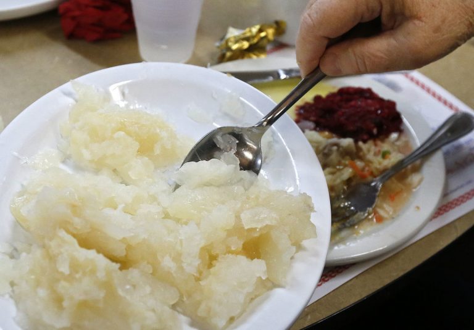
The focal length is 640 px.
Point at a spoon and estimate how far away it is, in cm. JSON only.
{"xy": [250, 134], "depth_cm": 56.9}
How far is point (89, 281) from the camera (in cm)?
44.1
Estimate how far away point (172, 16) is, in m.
0.66
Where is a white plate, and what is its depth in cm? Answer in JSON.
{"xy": [419, 198], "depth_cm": 62.1}
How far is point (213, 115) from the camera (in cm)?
59.8
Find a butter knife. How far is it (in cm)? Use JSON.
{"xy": [265, 74], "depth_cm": 70.4}
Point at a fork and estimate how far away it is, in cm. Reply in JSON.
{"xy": [371, 187], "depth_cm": 63.4}
